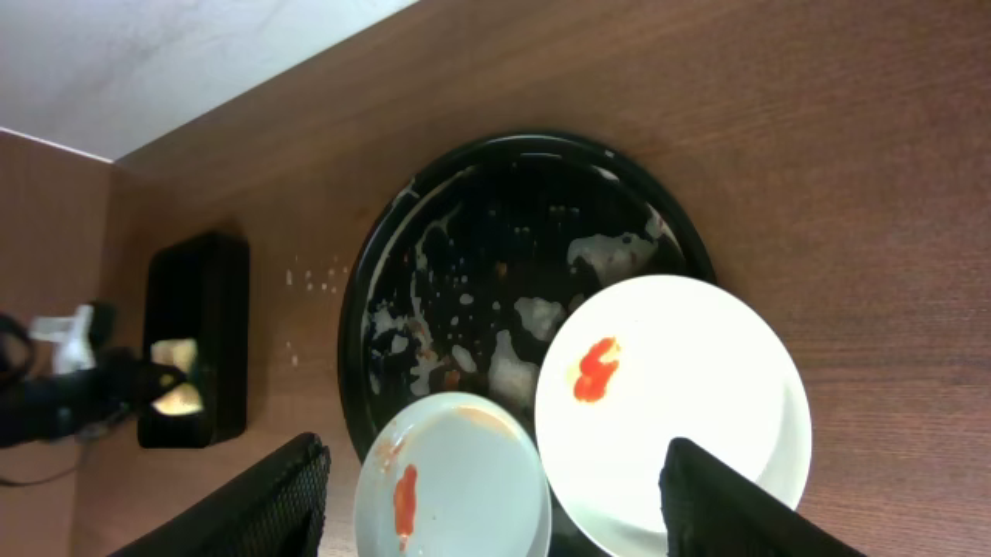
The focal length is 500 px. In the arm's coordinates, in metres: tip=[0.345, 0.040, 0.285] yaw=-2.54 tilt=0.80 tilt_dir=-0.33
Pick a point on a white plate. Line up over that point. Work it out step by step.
White plate: pixel (703, 387)
Going straight down, the gripper lands at: (713, 399)
Error right in the picture: about -0.006 m
Error up in the picture: about 0.008 m
Picture right, in the arm's axes = (cos(yaw), sin(yaw)) = (cos(-2.54), sin(-2.54)) = (-0.824, -0.566)
Picture up, in the arm's axes = (-sin(yaw), cos(yaw)) = (0.566, -0.824)
Move = error right * picture right + error up * picture up = -0.006 * (-0.824, -0.566) + 0.008 * (0.566, -0.824) = (0.009, -0.003) m
Target = tip + move = (0.345, 0.040) + (0.009, -0.003) = (0.354, 0.037) m
Length of the move = sqrt(0.009^2 + (-0.003)^2) = 0.009 m
Lined up to begin with (within 0.02 m)? 0.009 < 0.02, so yes
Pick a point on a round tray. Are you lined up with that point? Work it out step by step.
Round tray: pixel (531, 218)
Going straight down, the gripper lands at: (713, 399)
Error right in the picture: about -0.139 m
Error up in the picture: about 0.148 m
Picture right, in the arm's axes = (cos(yaw), sin(yaw)) = (cos(-2.54), sin(-2.54)) = (-0.824, -0.566)
Picture up, in the arm's axes = (-sin(yaw), cos(yaw)) = (0.566, -0.824)
Move = error right * picture right + error up * picture up = -0.139 * (-0.824, -0.566) + 0.148 * (0.566, -0.824) = (0.198, -0.043) m
Target = tip + move = (0.345, 0.040) + (0.198, -0.043) = (0.543, -0.003) m
Length of the move = sqrt(0.198^2 + (-0.043)^2) = 0.203 m
Lined up (within 0.02 m)? 0.203 >= 0.02, so no
